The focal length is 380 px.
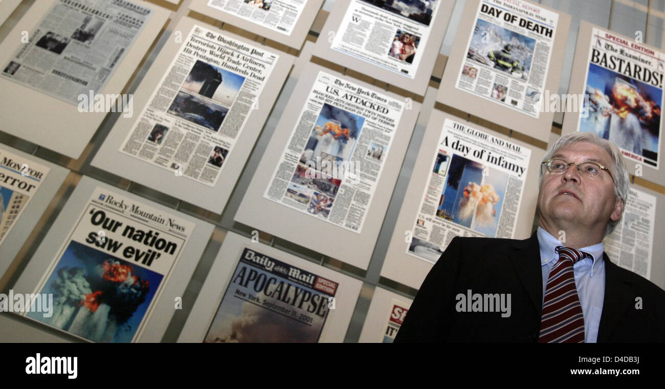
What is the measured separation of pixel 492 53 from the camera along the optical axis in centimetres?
284

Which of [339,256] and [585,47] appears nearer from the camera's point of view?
[339,256]

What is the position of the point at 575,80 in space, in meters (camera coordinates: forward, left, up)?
(2.87, -1.83, 0.86)

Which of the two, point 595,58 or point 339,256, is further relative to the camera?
point 595,58

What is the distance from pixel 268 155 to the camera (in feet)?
7.89

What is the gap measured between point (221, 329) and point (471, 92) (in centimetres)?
225

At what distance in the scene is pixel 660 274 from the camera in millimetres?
2443

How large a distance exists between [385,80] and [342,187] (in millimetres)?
855

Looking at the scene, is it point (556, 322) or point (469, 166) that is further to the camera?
point (469, 166)

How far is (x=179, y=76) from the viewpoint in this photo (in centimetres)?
250

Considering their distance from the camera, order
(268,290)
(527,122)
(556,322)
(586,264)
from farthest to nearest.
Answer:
(527,122) > (268,290) > (586,264) > (556,322)

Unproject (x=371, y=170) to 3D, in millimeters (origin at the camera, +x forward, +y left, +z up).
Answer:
(2418, -245, 154)

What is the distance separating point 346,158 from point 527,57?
1.64 meters

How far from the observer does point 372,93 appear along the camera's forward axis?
263 centimetres

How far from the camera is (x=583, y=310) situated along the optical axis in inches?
51.9

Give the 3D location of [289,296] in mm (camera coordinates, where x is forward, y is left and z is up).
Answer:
(2158, 245, -575)

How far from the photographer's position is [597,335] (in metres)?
1.24

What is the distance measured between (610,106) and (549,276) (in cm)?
215

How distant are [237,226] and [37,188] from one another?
45.4 inches

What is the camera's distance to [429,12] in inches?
113

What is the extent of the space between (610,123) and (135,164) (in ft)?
10.6

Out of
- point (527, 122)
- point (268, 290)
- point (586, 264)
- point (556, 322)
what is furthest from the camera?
point (527, 122)

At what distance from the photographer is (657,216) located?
2.59m
